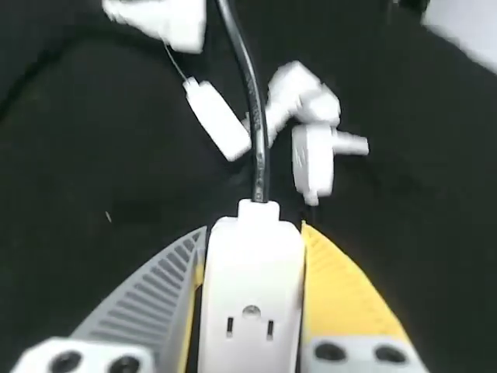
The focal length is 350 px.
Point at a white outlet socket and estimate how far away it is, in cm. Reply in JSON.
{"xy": [252, 298], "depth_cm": 10.8}
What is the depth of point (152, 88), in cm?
24.8
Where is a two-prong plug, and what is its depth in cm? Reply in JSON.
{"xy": [314, 159], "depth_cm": 27.3}
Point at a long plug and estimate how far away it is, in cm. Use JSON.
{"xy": [219, 127], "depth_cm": 24.5}
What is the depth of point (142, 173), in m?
0.25
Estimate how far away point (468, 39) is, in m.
0.37
